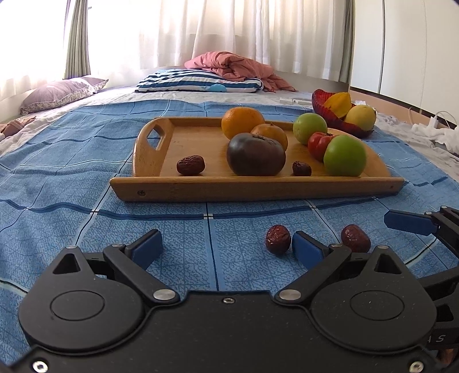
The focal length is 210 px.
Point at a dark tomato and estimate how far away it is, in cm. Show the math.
Location: (255, 155)
Edge pixels: (226, 154), (285, 154)
Size in pixels = 285 - 226 = 59 px
Physical size: about 6.7 cm
Distance = focal length * physical size / size in pixels = 210 * 6.7 / 59 = 23.8 cm
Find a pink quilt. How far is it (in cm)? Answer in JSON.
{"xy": [238, 69], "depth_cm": 108.5}
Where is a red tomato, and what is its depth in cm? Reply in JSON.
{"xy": [318, 143], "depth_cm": 29.8}
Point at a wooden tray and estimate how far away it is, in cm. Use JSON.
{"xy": [201, 188], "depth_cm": 20.3}
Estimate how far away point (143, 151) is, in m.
0.238
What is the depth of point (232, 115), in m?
0.313
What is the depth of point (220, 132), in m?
0.394
